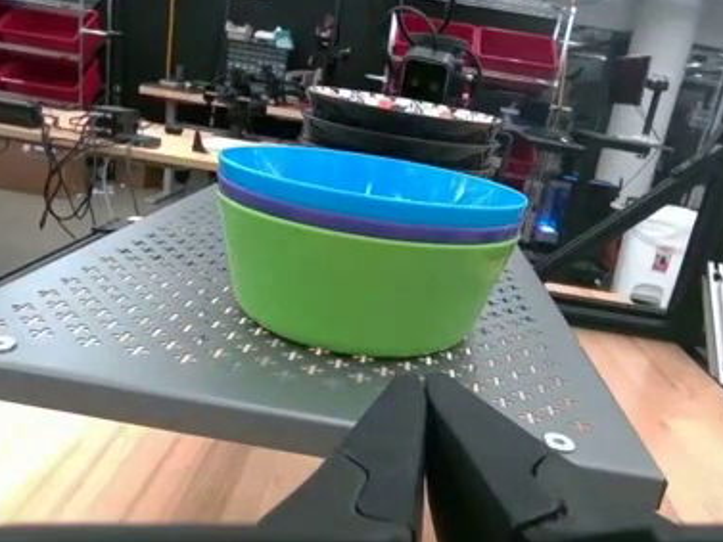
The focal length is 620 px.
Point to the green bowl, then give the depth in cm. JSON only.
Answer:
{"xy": [361, 282], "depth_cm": 19.8}

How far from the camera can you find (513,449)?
0.074 metres

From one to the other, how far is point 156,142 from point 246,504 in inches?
77.44

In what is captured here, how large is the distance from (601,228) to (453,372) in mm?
586

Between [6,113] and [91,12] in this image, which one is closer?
[6,113]

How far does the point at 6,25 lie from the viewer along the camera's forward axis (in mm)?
4797

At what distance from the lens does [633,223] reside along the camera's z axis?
0.734m

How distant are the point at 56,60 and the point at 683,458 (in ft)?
17.837

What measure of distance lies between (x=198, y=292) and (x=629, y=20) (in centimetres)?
519.7

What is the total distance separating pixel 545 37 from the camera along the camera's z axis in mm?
4825

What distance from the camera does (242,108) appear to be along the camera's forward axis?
2.631 metres

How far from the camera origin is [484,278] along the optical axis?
0.713 ft

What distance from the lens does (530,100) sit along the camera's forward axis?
4.852 metres

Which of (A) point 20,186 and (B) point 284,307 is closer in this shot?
(B) point 284,307

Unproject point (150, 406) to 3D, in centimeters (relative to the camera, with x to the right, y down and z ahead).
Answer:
(-6.2, 4.0, 18.0)

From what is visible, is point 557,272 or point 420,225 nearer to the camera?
point 420,225

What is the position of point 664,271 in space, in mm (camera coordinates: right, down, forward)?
(2126, 2, 4316)

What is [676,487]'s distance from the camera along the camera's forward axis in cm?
44.8
